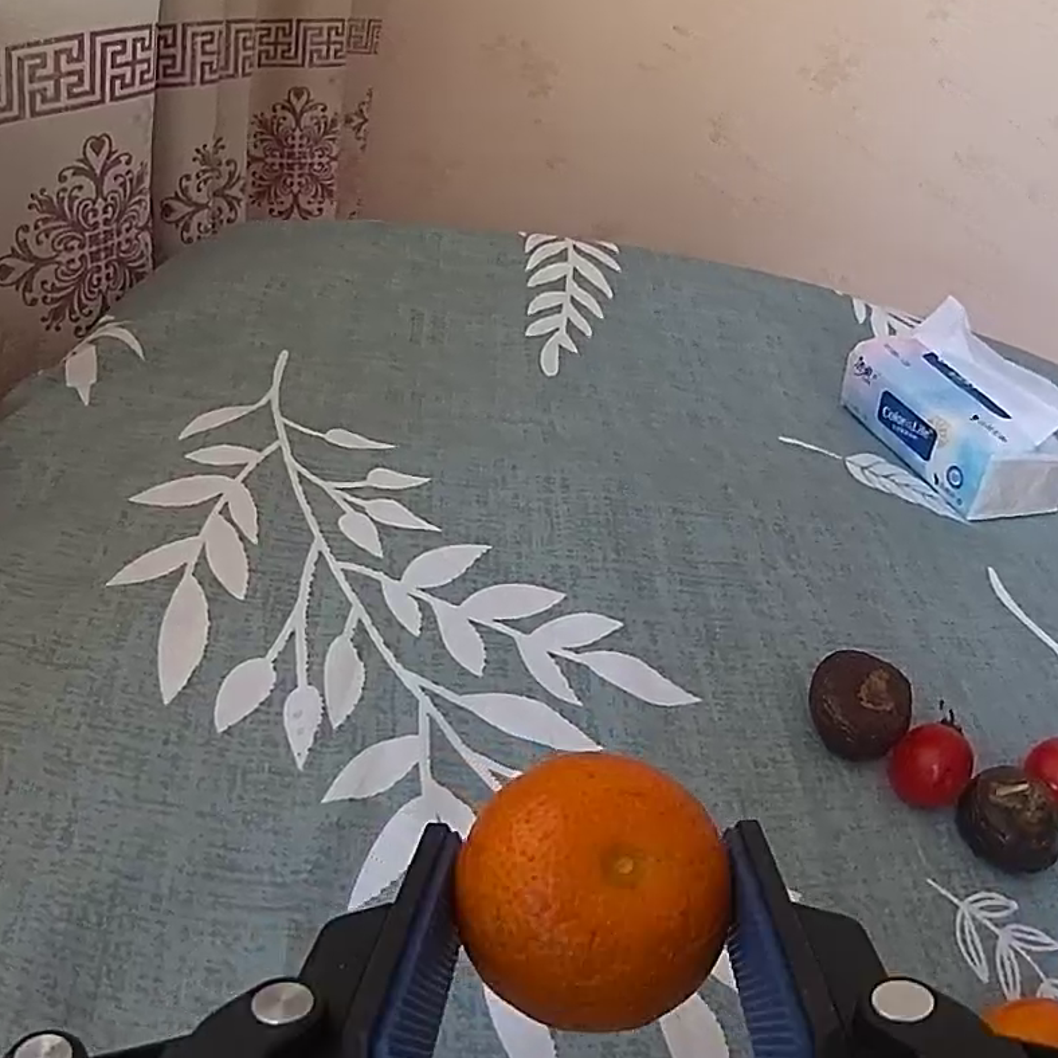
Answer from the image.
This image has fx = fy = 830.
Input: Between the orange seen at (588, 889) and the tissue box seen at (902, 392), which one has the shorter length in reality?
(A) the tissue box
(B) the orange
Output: (B) the orange
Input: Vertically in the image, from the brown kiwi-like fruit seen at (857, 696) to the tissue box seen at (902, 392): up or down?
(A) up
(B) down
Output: (A) up
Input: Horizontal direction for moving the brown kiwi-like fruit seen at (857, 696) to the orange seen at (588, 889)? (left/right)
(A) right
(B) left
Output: (B) left
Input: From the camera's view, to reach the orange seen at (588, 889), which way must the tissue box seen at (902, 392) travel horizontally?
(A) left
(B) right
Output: (A) left
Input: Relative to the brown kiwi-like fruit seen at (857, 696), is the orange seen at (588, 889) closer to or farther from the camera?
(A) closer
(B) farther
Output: (A) closer
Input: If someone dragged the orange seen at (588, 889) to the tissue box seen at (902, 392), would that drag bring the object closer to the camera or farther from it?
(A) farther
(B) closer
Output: (A) farther
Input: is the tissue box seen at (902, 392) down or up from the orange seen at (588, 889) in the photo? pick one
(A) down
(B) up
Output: (B) up
